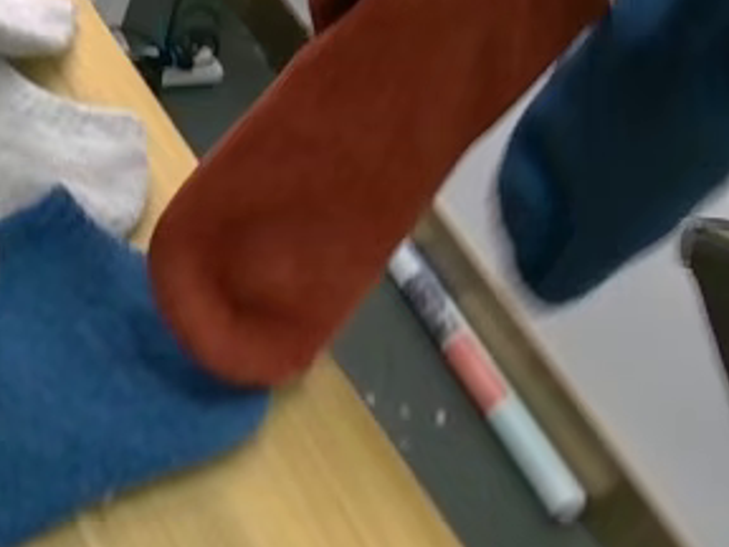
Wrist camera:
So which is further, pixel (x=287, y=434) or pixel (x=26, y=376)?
pixel (x=287, y=434)

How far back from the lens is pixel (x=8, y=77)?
13.1 in

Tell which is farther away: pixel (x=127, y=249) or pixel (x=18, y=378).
pixel (x=127, y=249)

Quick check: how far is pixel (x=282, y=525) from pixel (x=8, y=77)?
7.0 in

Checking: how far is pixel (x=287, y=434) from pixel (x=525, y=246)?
3.8 in

